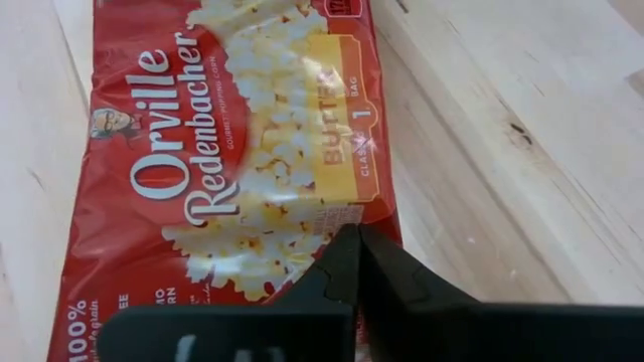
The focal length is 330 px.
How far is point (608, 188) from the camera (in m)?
0.118
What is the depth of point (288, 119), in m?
0.106
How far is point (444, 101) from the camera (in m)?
0.131
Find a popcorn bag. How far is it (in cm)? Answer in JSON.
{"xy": [235, 161], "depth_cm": 10.1}
